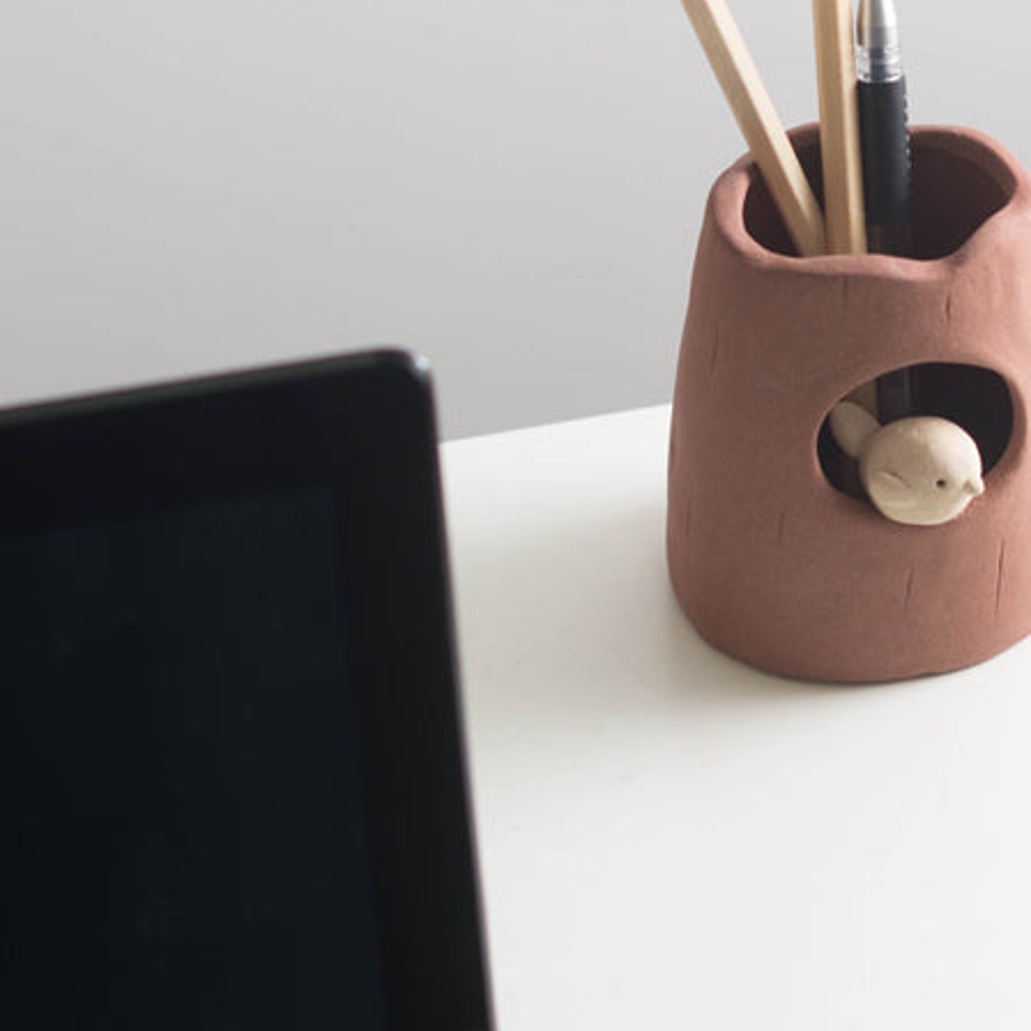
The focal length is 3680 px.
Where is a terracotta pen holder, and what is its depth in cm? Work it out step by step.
Location: (825, 350)
Opposite edges: (811, 677), (944, 130)
Apparent size = sqrt((944 - 811)**2 + (677 - 130)**2) = 563 px
Physical size ~ 11.5 cm
Distance from the camera = focal length * physical size / apparent size = 3680 * 11.5 / 563 = 75.2 cm
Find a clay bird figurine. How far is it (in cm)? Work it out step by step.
Location: (910, 463)
Opposite edges: (827, 417), (974, 498)
Apparent size = sqrt((974 - 827)**2 + (498 - 417)**2) = 168 px
Physical size ~ 3.4 cm
Distance from the camera = focal length * physical size / apparent size = 3680 * 3.4 / 168 = 74.5 cm
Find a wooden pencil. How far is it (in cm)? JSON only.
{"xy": [831, 26], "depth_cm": 72.6}
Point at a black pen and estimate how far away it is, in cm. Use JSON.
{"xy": [884, 143], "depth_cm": 74.8}
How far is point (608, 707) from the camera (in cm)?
76.8
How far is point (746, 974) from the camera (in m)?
0.699
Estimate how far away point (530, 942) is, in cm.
70.7
